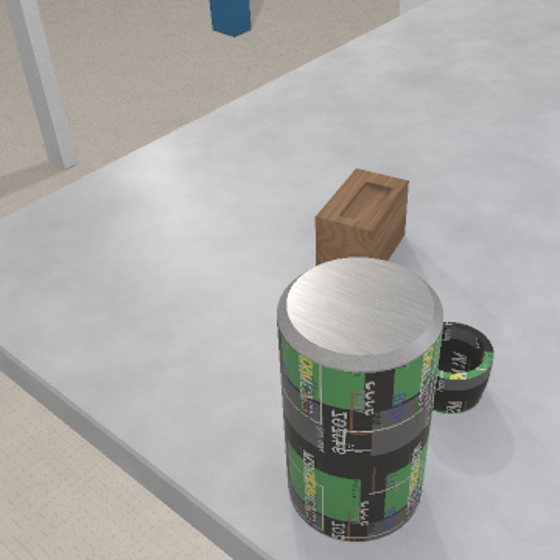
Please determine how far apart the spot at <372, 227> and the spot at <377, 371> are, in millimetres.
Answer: 202
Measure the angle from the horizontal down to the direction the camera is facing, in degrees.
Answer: 39
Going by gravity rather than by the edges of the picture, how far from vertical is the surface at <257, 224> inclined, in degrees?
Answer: 90
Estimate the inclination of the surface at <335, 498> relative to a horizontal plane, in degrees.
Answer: 90
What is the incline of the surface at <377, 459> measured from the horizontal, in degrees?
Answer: 90
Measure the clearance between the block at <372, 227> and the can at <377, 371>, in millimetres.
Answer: 120
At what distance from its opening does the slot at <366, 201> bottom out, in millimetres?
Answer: 4
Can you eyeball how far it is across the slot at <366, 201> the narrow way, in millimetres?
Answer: 20
